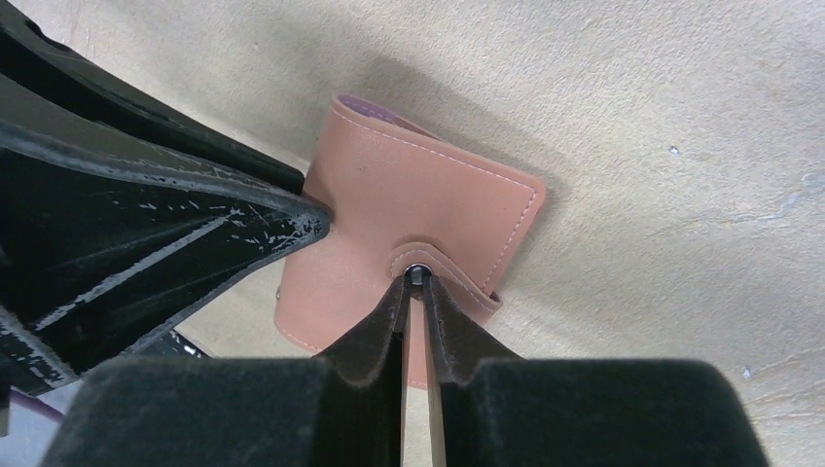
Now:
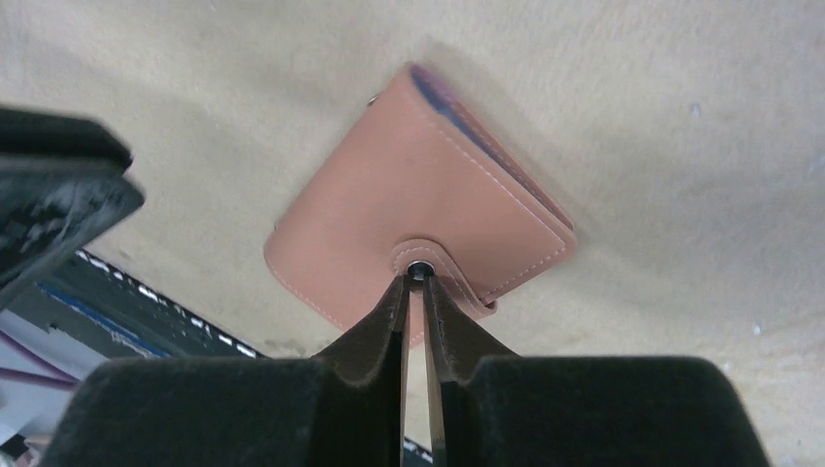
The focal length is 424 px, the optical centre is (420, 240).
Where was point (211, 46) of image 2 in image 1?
[250, 80]
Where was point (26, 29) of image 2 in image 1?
[93, 62]
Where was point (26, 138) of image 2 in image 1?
moved
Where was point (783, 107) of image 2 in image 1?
[751, 151]
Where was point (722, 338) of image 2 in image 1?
hidden
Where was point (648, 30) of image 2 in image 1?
[630, 79]
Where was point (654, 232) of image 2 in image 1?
[641, 266]
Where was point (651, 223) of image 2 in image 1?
[638, 257]
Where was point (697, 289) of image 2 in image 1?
[685, 327]
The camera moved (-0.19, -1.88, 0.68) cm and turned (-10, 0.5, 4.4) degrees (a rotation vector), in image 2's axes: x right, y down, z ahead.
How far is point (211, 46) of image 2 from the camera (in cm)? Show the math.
Same point in image 1: (250, 80)
Lens distortion: small
Without the rotation = (250, 80) rotated by (10, -0.5, -4.4) degrees = (215, 3)
Disparity in y = 3 - 46 = -43 px
Pixels from centre = 3 - 240 = -237 px
Depth = (focal length * move down - pixels from centre * move ahead) / disparity = (424 * (-1.88) - (-237) * 0.68) / (-43) = (-797.12 - (-161.16)) / (-43) = -635.96 / (-43) = 14.8 cm
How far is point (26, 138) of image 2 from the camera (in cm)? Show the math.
Same point in image 1: it moved, so can't triangulate
Depth ~ 8.8 cm
